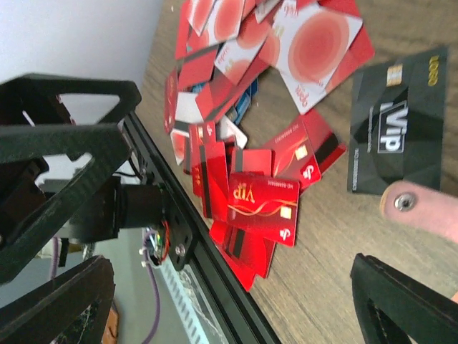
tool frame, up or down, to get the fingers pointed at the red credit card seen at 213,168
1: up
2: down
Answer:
2: down
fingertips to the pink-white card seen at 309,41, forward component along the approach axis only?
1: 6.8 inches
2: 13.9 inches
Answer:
1: 6.8 inches
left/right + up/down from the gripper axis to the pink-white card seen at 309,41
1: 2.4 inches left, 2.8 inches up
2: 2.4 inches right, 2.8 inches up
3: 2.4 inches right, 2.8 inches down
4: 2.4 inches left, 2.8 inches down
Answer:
2: 2.4 inches right, 2.8 inches up
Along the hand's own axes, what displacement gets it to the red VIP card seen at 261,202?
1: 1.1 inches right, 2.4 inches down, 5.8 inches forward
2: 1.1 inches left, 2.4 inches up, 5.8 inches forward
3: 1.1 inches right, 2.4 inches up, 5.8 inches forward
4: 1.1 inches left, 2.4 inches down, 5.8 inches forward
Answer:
1: 1.1 inches right, 2.4 inches down, 5.8 inches forward
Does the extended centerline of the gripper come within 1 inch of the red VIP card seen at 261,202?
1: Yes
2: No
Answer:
2: No
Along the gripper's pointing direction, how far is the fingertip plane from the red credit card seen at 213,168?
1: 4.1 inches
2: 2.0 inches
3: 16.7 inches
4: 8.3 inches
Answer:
4: 8.3 inches
